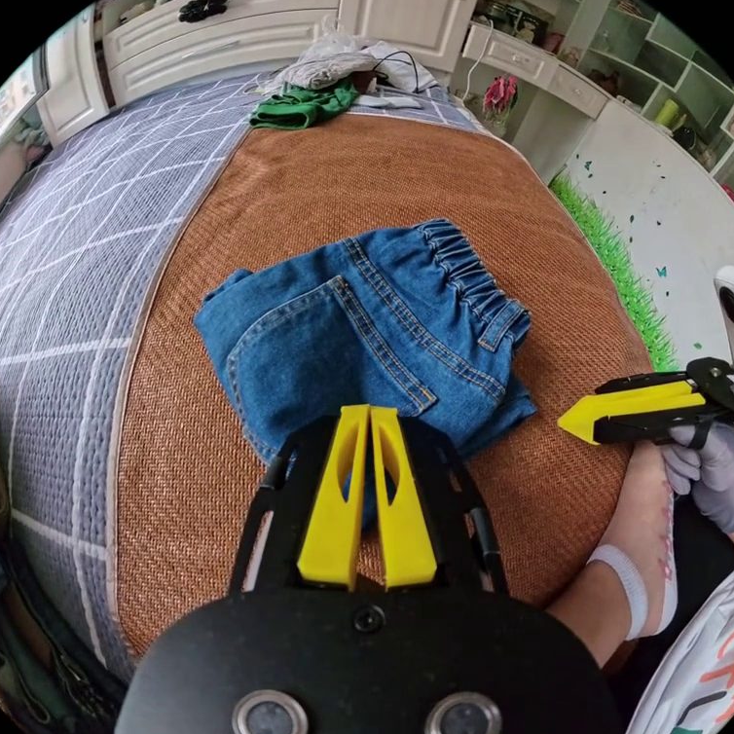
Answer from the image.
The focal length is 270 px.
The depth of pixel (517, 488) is 11in.
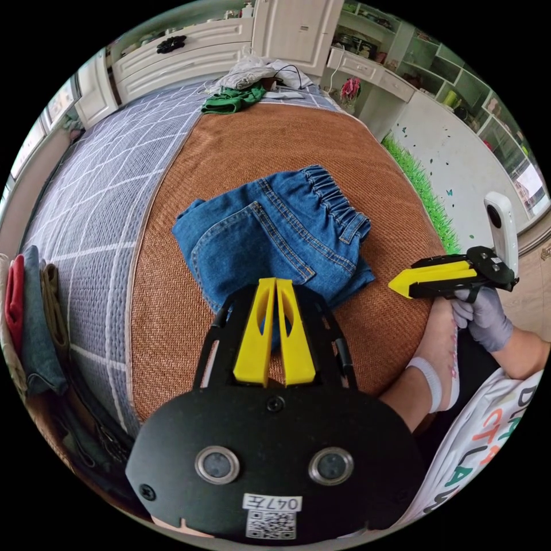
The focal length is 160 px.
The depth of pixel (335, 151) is 19in.
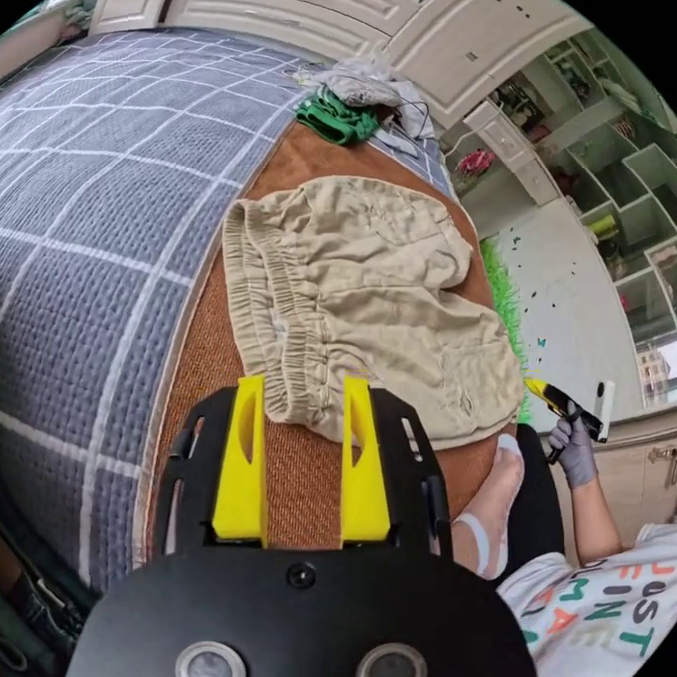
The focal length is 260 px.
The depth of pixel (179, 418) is 12in.
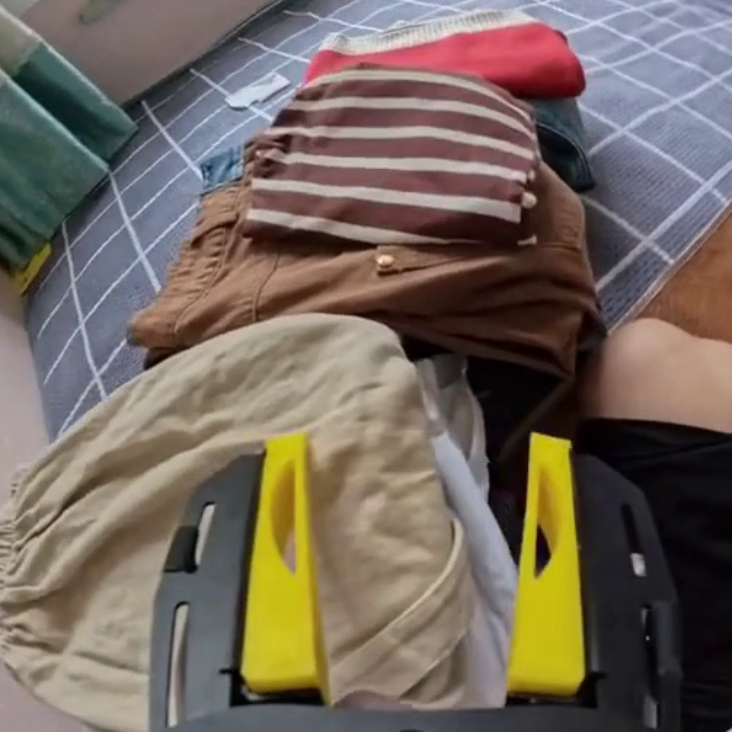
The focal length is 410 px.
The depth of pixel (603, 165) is 34in.
